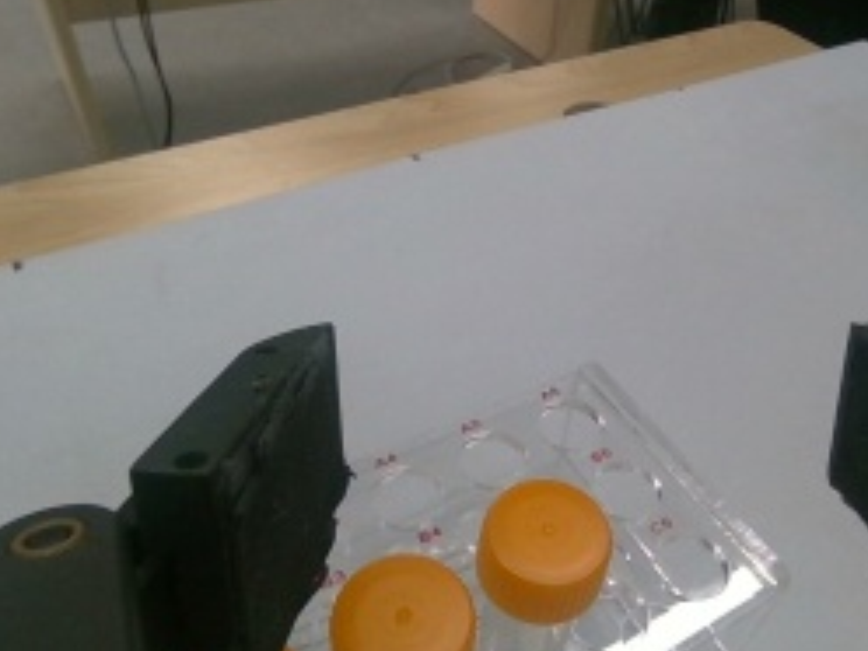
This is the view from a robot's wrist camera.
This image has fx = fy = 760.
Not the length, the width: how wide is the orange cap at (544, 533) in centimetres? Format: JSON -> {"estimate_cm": 1.9}
